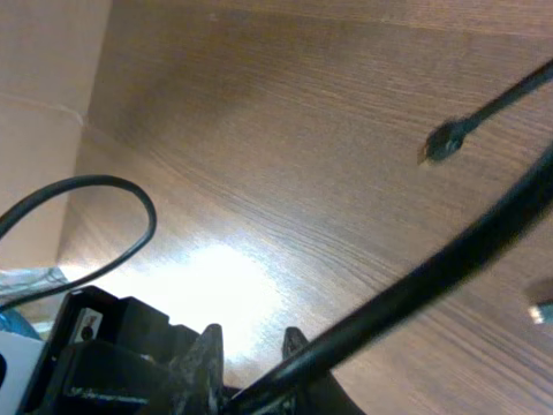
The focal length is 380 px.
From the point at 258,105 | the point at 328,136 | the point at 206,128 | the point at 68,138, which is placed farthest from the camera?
the point at 68,138

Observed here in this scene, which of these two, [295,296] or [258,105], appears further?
[258,105]

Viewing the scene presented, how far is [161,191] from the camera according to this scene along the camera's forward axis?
65.7 cm

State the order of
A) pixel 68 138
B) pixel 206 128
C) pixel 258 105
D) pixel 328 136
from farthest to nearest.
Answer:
pixel 68 138 > pixel 206 128 > pixel 258 105 > pixel 328 136

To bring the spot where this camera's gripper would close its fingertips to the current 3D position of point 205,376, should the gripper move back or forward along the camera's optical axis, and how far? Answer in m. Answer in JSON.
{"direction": "back", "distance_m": 0.027}

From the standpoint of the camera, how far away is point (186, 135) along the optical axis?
2.038 ft

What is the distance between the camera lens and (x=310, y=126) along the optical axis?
46.6 centimetres

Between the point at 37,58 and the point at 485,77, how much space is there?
81.7 cm

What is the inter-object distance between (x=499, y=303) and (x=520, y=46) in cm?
22.4

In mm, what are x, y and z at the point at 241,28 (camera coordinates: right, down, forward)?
(-52, -265, 550)

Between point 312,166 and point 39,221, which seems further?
point 39,221

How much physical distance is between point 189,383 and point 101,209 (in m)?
0.817

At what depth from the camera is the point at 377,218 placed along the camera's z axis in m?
0.407

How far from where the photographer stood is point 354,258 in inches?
16.58

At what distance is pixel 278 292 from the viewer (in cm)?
48.5

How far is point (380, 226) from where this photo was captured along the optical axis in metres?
0.404

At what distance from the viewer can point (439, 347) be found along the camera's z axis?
0.362 m

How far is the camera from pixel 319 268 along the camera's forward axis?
44.8 cm

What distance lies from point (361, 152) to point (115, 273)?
56.4cm

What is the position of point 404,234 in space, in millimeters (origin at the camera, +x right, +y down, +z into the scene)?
(130, 27, 388)

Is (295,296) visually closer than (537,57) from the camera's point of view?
No

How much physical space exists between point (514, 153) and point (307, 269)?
243 mm

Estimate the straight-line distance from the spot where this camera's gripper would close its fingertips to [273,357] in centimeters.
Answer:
42.2

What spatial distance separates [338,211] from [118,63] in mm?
618

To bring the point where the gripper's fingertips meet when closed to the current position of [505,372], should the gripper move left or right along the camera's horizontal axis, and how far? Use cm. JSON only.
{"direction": "right", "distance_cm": 20.1}

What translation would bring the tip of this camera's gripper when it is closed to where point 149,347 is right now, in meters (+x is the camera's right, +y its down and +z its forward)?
(-0.054, 0.031, 0.077)

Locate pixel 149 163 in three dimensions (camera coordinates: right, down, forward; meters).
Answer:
(-0.237, -0.083, 0.685)
